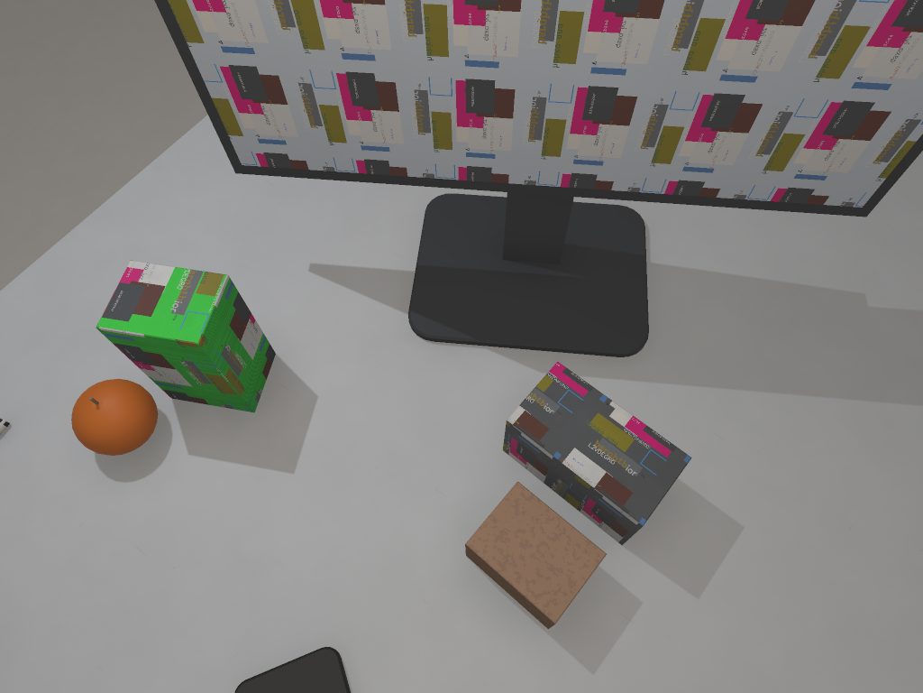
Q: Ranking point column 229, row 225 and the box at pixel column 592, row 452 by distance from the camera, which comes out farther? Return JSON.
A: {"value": "point column 229, row 225"}
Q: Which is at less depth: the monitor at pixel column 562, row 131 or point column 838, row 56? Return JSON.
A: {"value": "point column 838, row 56"}
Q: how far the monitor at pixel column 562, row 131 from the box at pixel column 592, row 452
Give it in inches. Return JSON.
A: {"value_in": 9.1}
